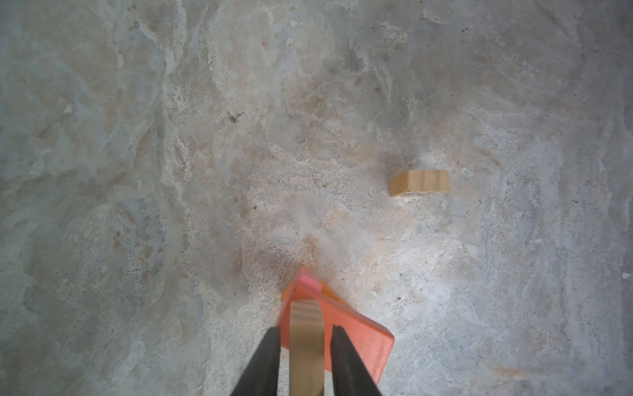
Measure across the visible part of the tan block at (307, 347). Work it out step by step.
Physical size ≈ 1.3 cm
Edge pixels: (289, 347), (323, 347)
Apparent size = 323 - 289 = 34 px
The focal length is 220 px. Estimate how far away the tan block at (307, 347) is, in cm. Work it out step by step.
Distance from the camera = focal length · physical size / apparent size = 220 · 1.3 / 34 = 8.4 cm
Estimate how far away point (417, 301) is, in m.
0.180
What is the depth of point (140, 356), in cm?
16.9
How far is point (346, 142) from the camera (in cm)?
18.6
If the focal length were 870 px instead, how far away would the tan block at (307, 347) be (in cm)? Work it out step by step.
Distance from the camera = focal length · physical size / apparent size = 870 · 1.3 / 34 = 33.3 cm
